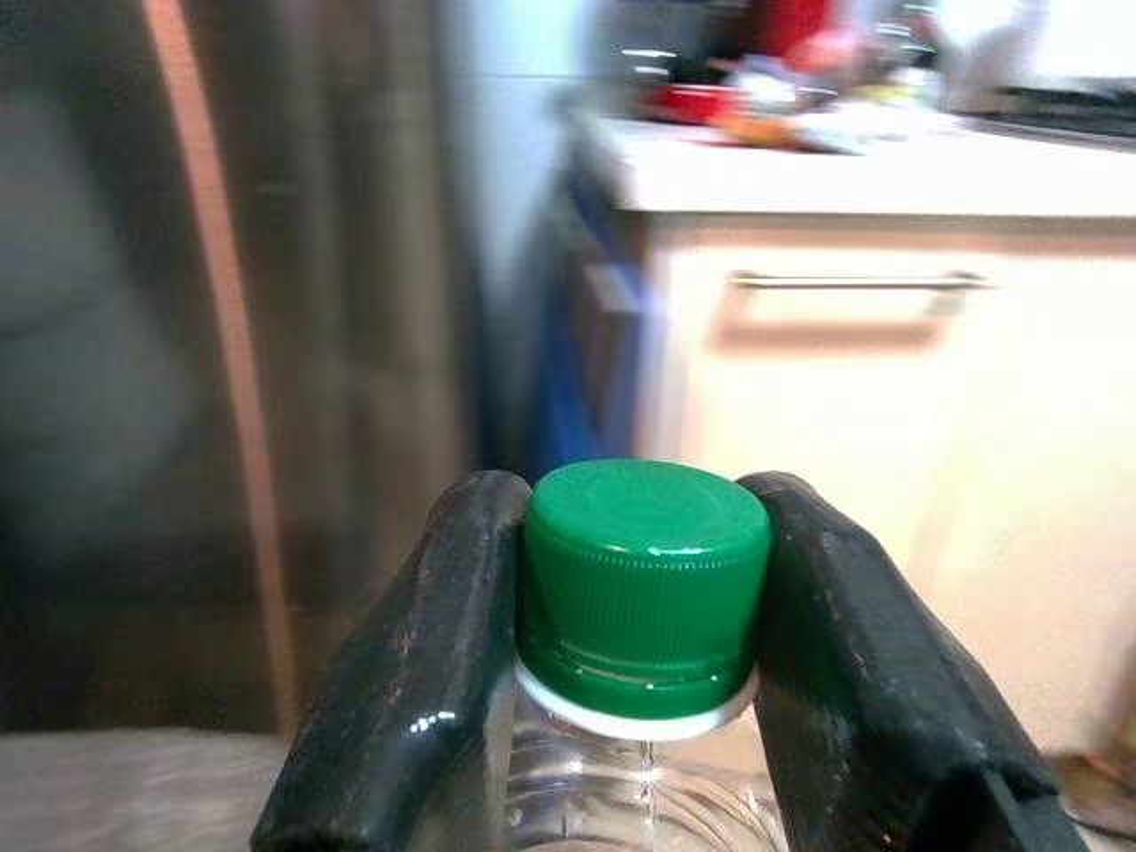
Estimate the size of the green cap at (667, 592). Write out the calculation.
Actual size ≈ 2.6 cm
Opposite edges: (521, 573), (757, 605)
Size in pixels = √((757 − 521)² + (605 − 573)²) = 238 px
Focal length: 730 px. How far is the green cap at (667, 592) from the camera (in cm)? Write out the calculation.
Distance from the camera = focal length × actual size / size in pixels = 730 × 2.6 / 238 = 8.0 cm
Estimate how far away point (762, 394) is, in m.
0.630
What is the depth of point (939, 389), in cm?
65.4
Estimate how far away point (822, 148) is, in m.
0.583
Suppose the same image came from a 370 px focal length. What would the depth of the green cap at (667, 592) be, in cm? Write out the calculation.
Distance from the camera = focal length × actual size / size in pixels = 370 × 2.6 / 238 = 4.0 cm
